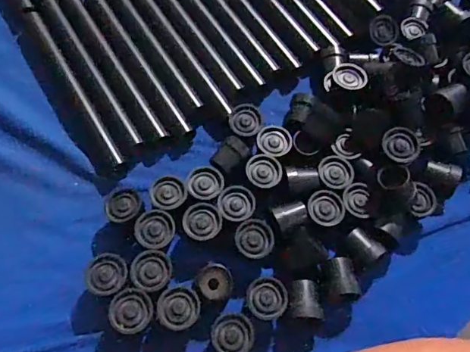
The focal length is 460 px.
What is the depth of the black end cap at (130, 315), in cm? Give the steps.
Edges: (130, 288), (130, 336)
True size ≈ 4.1 cm
Size in the image = 336 − 288 = 48 px
Depth = focal length × true size / size in the image = 460 × 4.1 / 48 = 39.3 cm
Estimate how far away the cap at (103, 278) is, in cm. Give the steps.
Edges: (106, 253), (106, 297)
True size ≈ 4.0 cm
Size in the image = 297 − 253 = 44 px
Depth = focal length × true size / size in the image = 460 × 4.0 / 44 = 41.8 cm
